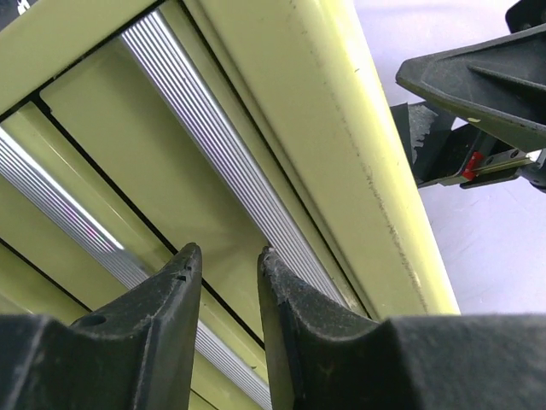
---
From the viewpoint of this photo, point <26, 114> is 109 millimetres away.
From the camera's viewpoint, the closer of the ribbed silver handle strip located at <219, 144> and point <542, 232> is the ribbed silver handle strip located at <219, 144>.
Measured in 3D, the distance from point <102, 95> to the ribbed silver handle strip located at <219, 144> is 39 millimetres.
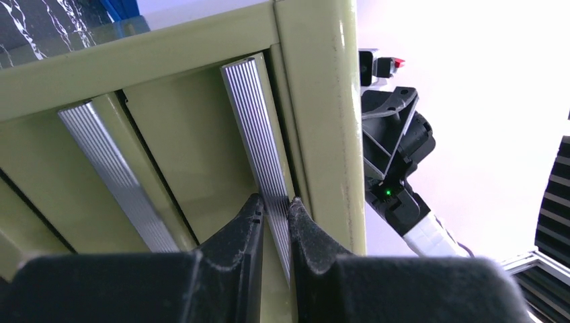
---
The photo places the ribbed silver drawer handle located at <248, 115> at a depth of 121 millimetres.
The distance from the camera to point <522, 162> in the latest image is 741 millimetres.
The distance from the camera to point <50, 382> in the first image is 34 millimetres.
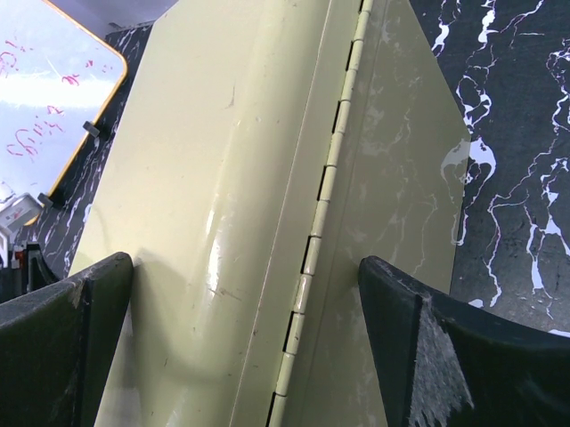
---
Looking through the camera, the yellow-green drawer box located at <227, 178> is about 117 millimetres away.
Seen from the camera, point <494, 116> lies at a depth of 283 millimetres.
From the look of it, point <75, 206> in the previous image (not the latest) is 141 millimetres from the camera.
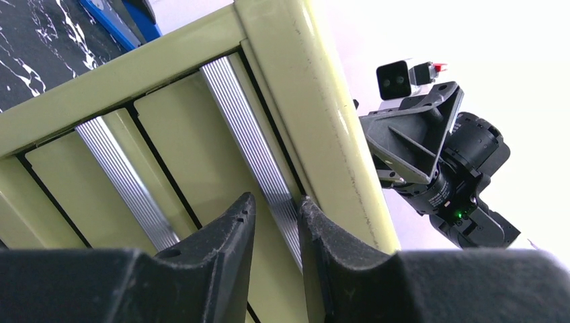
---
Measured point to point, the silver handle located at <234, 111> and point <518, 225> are 778 millimetres apart.
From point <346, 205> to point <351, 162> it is 22 millimetres.
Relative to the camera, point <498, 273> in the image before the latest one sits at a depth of 249 millimetres.
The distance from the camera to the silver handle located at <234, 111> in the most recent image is 125 millimetres.
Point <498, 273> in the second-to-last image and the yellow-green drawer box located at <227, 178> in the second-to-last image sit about 208 millimetres from each other.
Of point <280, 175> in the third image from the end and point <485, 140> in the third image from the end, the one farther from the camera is point <485, 140> in the third image from the end.
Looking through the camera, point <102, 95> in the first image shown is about 109 millimetres away.
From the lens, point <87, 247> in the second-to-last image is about 192 millimetres away.
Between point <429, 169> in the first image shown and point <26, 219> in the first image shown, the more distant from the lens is point <429, 169> in the first image shown.
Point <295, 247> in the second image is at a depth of 86 millimetres.
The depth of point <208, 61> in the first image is 102 millimetres.
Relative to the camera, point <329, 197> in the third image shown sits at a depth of 129 millimetres.
